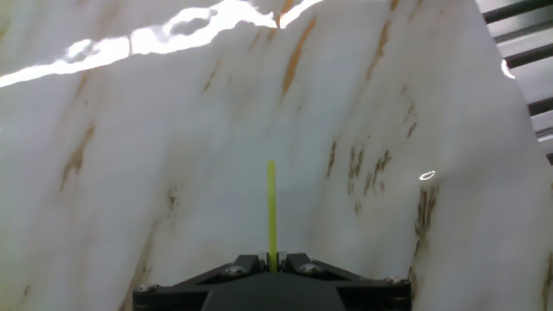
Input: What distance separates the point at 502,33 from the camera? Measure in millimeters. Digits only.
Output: 293
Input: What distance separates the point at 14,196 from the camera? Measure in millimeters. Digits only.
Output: 287
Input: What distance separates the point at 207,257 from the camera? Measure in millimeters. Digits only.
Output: 271
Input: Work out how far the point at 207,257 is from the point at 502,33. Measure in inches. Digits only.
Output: 10.7
